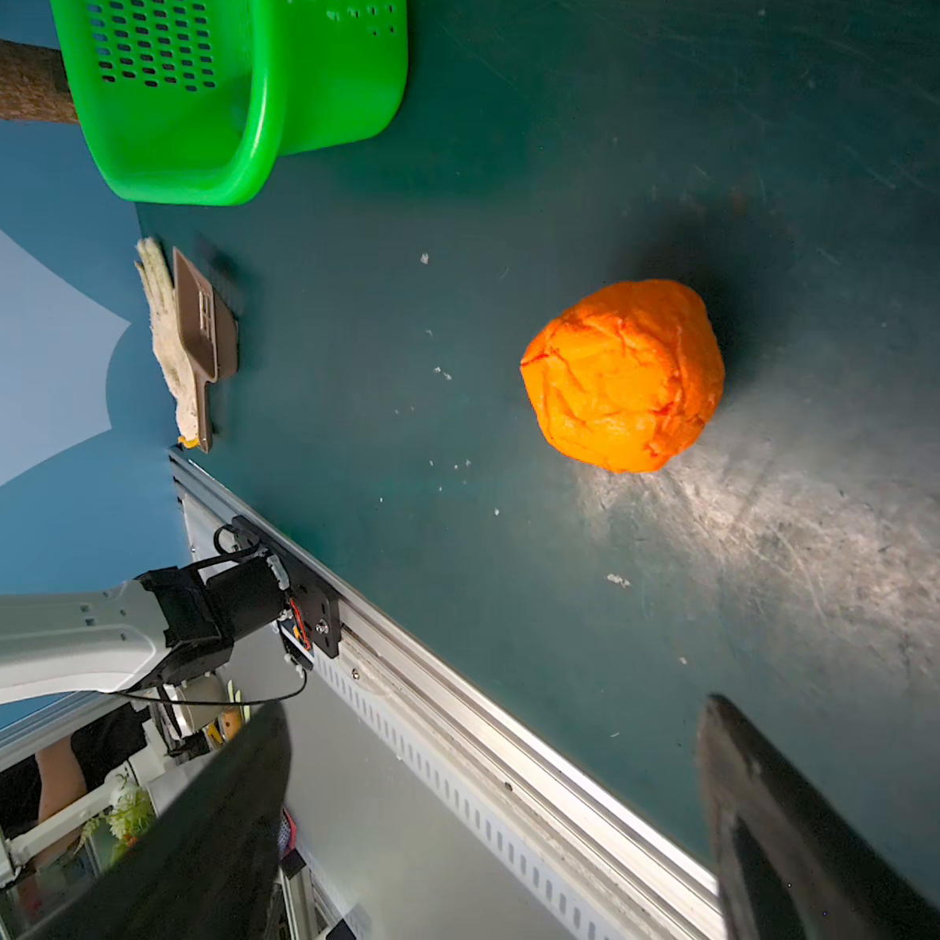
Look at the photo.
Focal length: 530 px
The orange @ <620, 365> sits 168 millimeters from the camera.
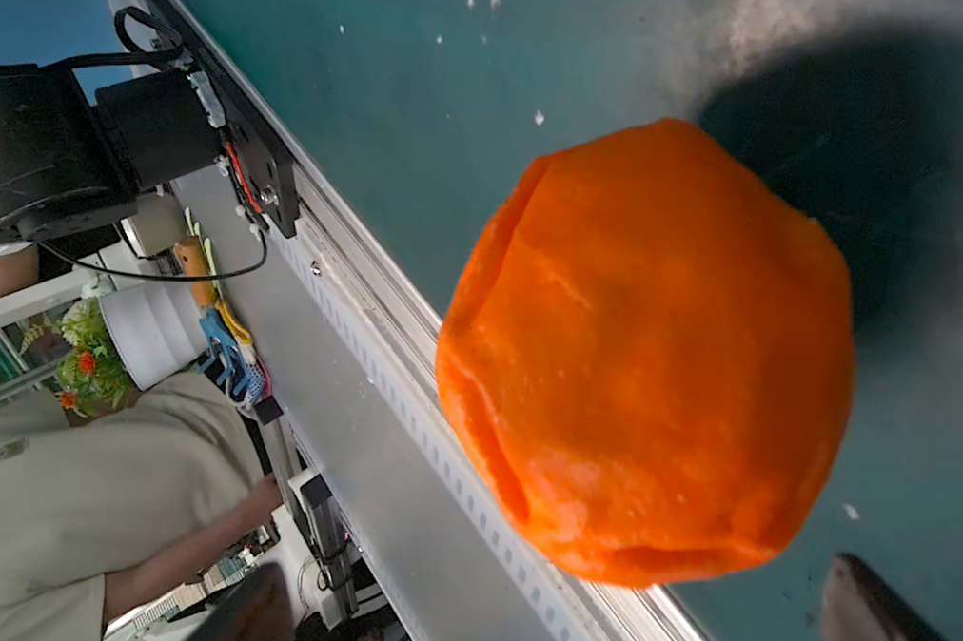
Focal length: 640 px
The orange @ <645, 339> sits 87 millimeters from the camera.
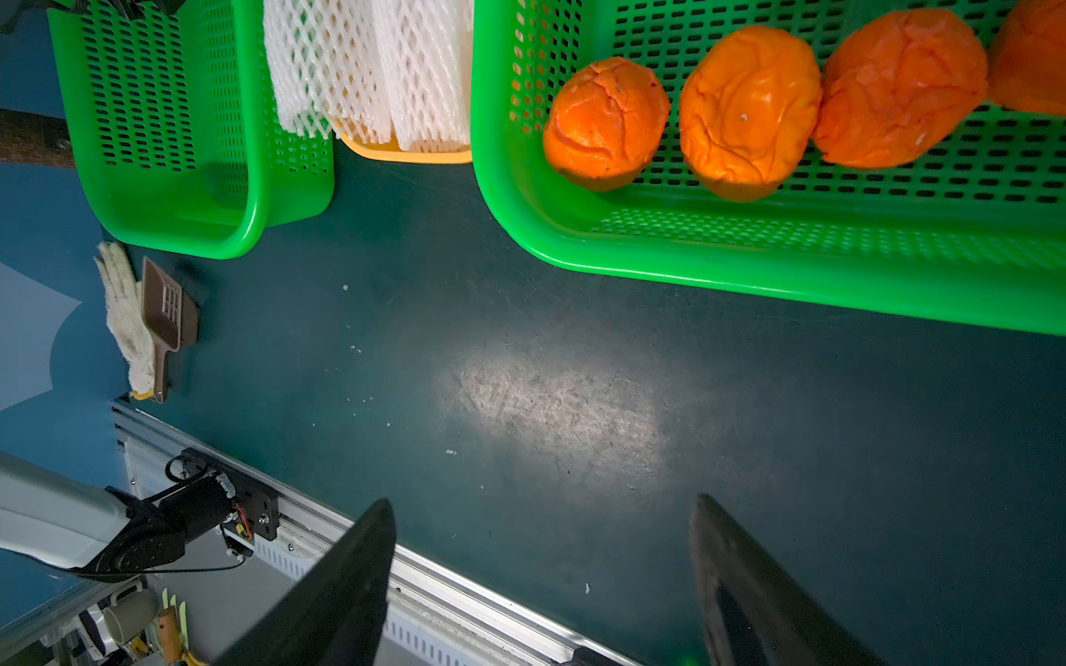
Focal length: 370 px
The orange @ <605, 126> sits 197 millimeters from the camera.
